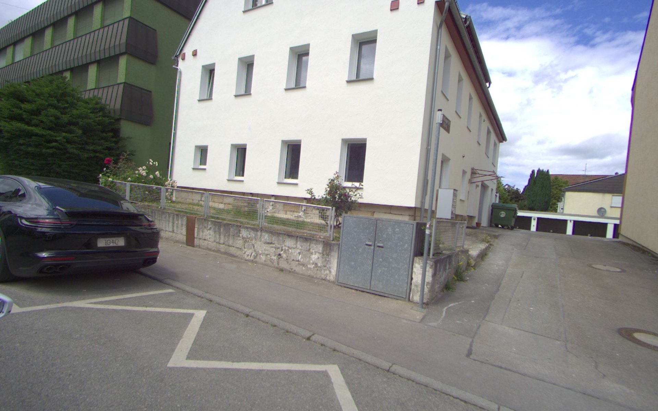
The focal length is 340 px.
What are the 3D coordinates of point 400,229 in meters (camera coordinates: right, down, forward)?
(1.14, 0.24, 5.54)

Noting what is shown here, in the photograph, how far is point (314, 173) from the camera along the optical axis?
9.65 metres

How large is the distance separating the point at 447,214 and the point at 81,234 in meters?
5.86

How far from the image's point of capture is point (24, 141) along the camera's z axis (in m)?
12.5

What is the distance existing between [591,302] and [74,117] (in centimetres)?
1743

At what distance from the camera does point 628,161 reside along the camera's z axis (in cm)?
1450

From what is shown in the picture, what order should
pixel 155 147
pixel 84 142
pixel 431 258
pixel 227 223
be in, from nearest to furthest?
pixel 431 258 < pixel 227 223 < pixel 84 142 < pixel 155 147

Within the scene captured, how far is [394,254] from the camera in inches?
219

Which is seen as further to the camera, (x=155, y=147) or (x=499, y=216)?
(x=499, y=216)

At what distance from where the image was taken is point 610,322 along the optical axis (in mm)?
5198

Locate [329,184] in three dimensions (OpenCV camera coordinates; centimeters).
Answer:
(-2, -80, 919)

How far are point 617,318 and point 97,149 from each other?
1685cm

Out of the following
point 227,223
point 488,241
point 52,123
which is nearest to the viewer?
point 227,223

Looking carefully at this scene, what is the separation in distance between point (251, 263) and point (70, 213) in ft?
11.4

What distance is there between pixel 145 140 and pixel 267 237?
1252cm

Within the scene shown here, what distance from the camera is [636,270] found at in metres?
8.32

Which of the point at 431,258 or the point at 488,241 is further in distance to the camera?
the point at 488,241

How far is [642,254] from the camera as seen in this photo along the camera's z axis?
10.3 meters

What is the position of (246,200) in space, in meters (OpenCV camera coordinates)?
(-2.30, -0.37, 9.23)

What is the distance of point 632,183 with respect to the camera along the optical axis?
1346cm

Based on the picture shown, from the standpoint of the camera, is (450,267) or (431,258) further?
(450,267)

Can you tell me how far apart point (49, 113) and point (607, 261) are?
18955 millimetres

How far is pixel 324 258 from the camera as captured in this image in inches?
248
